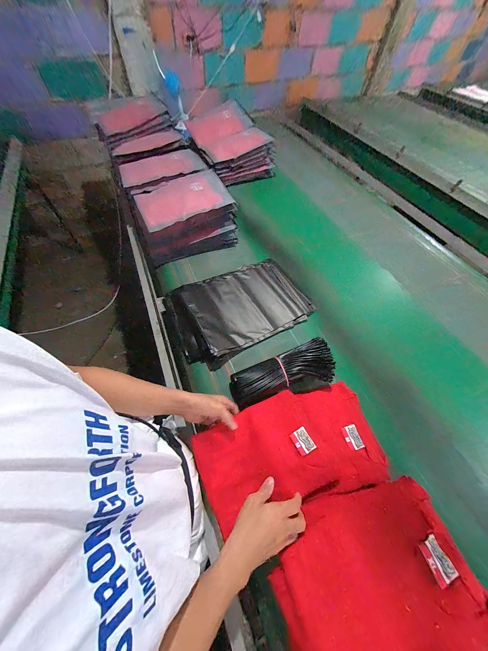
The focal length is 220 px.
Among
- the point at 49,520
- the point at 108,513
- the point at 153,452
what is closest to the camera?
the point at 49,520

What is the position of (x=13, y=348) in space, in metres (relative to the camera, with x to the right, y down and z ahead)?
(-0.237, 0.024, 0.221)

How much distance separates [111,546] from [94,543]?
22mm

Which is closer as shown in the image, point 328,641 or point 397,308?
point 328,641

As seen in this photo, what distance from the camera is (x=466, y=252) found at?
79.6 cm

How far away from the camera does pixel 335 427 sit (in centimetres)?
52.5

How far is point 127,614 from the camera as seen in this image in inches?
7.89

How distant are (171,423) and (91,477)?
33.4 cm

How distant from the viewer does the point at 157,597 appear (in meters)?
0.233

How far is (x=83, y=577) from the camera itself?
18.6 cm

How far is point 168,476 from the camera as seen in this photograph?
1.154ft

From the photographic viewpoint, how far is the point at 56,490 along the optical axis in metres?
0.189

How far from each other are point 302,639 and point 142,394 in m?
0.512

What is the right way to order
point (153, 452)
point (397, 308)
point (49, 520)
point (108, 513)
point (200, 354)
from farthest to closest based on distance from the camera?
point (397, 308), point (200, 354), point (153, 452), point (108, 513), point (49, 520)

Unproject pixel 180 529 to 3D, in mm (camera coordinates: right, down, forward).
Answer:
(-96, 308, 325)

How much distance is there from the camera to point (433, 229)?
0.860 meters

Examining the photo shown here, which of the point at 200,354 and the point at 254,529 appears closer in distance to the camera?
the point at 254,529

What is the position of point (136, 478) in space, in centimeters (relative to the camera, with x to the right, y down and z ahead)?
(-14.1, 20.0, 28.2)

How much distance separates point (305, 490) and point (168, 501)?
290 mm

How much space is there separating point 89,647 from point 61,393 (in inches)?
8.11

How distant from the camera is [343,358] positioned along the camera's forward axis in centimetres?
84.7

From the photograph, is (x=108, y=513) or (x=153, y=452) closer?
(x=108, y=513)

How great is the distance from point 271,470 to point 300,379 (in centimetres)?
21.7
